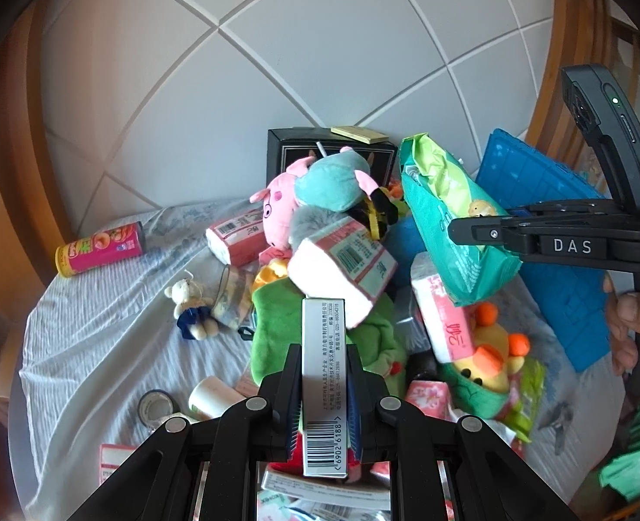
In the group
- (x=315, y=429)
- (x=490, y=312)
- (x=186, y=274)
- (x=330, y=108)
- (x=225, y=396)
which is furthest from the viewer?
(x=330, y=108)

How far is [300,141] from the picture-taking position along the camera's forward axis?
0.50 meters

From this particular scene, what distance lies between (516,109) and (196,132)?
105.8cm

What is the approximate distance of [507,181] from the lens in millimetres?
509

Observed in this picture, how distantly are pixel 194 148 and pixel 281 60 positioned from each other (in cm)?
28.5

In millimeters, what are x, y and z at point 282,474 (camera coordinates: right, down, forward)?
(-33, 177, 170)

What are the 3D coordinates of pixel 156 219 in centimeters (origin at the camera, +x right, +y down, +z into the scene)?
(-38.8, -10.4, 54.8)

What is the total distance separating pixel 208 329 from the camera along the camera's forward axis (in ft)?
1.11

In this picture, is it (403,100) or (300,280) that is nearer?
(300,280)

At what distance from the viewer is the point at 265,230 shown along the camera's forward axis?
416 millimetres

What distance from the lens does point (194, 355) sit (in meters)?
0.32

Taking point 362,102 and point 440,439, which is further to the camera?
point 362,102

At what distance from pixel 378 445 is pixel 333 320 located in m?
0.05

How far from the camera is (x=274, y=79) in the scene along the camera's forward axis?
0.50 metres

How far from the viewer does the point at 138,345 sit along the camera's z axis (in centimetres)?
30.7

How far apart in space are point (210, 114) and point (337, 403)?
620 millimetres

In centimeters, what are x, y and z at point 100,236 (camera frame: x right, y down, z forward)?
(-42.5, -5.8, 38.9)

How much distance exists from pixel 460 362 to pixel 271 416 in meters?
0.28

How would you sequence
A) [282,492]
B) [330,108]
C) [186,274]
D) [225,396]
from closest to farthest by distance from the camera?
[282,492] → [225,396] → [186,274] → [330,108]

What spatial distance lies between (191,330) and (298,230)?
0.654 feet

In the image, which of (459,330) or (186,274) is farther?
(186,274)

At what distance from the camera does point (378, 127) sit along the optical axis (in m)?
0.65

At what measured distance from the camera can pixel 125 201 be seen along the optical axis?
549 mm
